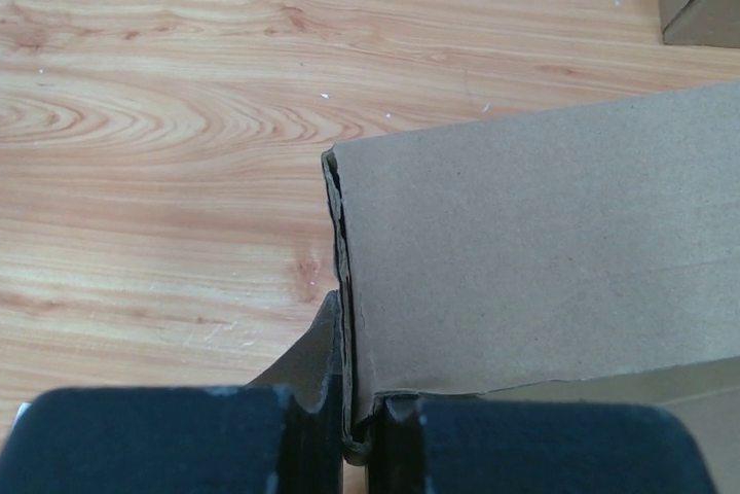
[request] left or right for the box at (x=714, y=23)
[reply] right
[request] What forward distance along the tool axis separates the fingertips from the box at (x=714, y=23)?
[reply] 21.0 cm
